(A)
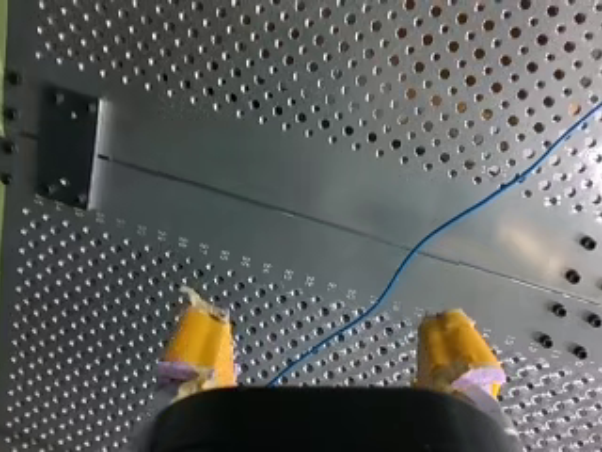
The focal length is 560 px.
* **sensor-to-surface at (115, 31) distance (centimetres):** 47
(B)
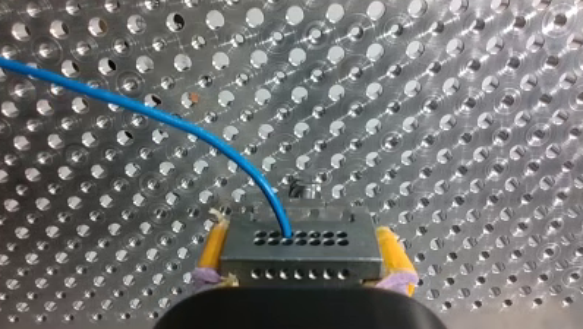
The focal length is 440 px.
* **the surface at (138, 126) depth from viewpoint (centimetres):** 25
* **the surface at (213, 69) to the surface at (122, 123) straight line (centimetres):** 6
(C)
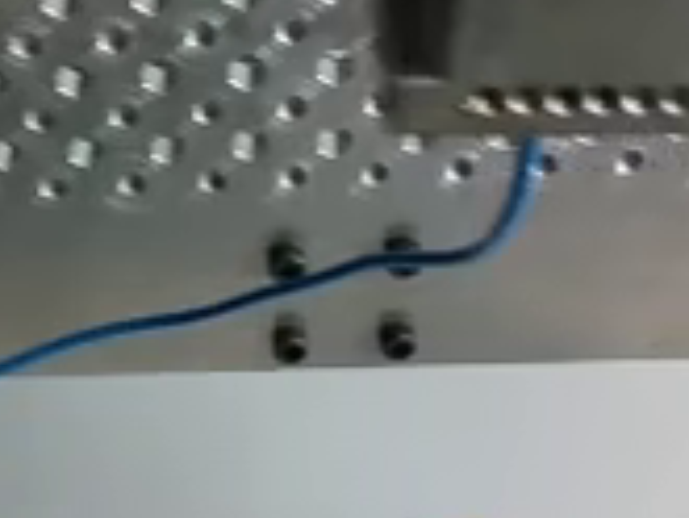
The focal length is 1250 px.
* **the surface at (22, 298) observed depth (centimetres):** 33
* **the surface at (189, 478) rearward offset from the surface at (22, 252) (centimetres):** 52
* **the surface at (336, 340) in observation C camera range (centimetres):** 35
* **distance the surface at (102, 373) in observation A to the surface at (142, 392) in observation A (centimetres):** 4
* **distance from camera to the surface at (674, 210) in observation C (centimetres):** 33
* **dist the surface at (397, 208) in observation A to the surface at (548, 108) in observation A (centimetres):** 14
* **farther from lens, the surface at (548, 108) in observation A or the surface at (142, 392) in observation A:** surface at (142, 392) in observation A
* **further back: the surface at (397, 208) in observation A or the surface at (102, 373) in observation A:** surface at (102, 373) in observation A
